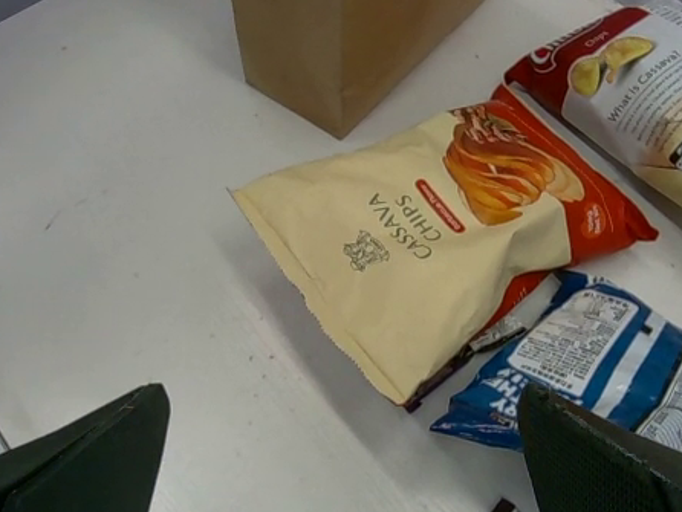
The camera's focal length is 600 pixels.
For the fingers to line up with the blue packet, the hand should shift 6.4 inches right.
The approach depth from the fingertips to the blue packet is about 5.6 inches.
